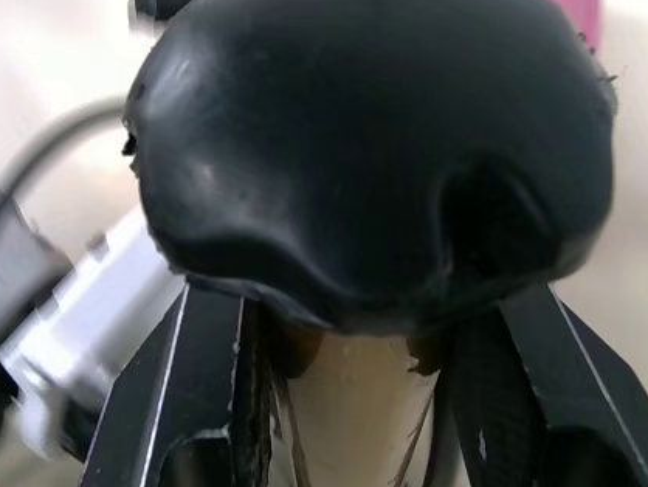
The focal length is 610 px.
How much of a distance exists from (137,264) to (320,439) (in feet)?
0.289

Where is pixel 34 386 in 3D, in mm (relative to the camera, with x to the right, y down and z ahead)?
(-74, 37, 153)

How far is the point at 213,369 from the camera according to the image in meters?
0.063

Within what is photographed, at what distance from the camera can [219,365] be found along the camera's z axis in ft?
0.207

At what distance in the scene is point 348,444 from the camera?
3.47 inches

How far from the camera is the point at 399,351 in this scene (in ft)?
0.233

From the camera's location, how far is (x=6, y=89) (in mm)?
423

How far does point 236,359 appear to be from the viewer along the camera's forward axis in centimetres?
6.4

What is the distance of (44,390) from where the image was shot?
0.152 meters

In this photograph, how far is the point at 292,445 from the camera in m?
0.099

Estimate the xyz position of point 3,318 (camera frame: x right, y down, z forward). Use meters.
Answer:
(-0.099, 0.023, 0.183)

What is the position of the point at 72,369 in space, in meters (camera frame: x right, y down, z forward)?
(-0.063, 0.032, 0.150)

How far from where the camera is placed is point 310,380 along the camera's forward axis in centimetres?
7.8

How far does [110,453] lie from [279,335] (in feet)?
0.080
